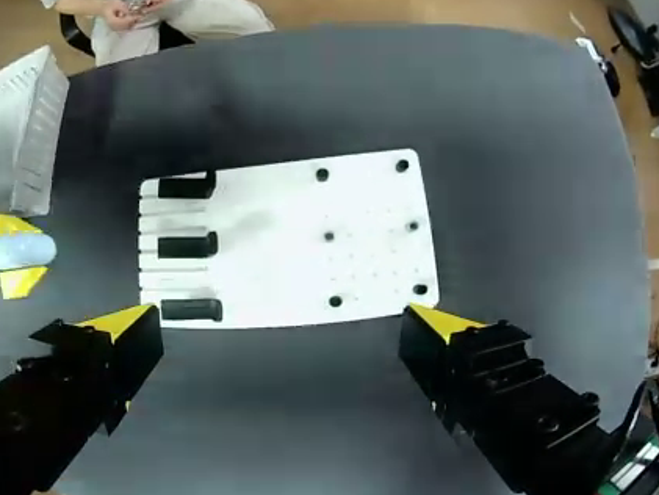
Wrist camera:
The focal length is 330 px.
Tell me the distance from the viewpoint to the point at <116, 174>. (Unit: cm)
33 cm.
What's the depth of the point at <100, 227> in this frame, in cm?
Depth: 32 cm.
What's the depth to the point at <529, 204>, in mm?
Roughly 324 mm.
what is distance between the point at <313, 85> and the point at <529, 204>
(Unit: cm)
They're about 28 cm apart.
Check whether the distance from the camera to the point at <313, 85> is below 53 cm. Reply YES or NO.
YES.
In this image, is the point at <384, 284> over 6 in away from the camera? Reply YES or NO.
YES.
